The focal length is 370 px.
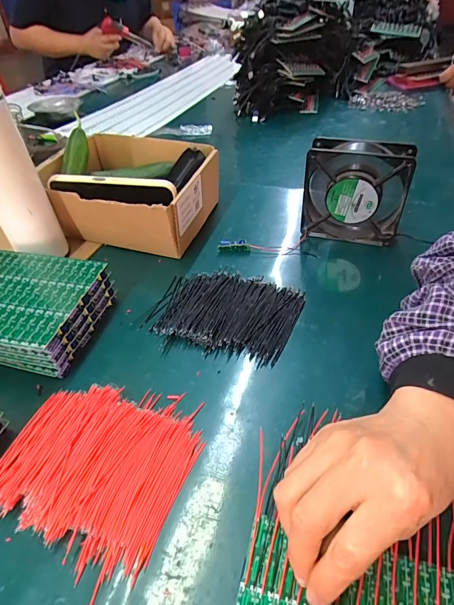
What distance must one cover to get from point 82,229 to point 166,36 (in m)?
1.18

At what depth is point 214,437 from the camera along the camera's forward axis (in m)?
0.32

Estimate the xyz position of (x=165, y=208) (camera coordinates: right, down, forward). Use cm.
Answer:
(-7.1, -11.0, 43.6)

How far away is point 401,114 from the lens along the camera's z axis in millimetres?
837

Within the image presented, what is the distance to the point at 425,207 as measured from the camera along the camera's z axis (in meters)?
0.55

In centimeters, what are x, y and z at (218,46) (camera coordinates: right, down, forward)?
(-3.1, -96.8, 142.0)

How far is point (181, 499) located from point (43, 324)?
0.660ft

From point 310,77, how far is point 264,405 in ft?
2.84

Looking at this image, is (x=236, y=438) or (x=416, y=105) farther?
(x=416, y=105)

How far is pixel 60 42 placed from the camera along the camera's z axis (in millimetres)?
1290

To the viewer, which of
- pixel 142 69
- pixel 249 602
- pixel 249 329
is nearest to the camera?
pixel 249 602

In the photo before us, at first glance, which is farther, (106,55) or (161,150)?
(106,55)

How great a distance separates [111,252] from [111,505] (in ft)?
1.11

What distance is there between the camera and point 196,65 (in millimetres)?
1316

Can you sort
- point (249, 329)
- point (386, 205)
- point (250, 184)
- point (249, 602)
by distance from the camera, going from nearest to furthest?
point (249, 602) < point (249, 329) < point (386, 205) < point (250, 184)

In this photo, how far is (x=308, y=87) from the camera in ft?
3.01

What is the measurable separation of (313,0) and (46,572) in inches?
43.16

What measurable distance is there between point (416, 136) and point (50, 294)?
2.436ft

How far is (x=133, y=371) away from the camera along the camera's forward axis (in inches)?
14.65

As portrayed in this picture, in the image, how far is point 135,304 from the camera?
1.458 feet

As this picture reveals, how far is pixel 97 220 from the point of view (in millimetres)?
489

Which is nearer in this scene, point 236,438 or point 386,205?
point 236,438

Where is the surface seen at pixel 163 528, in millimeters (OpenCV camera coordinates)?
(-46, 164, 272)
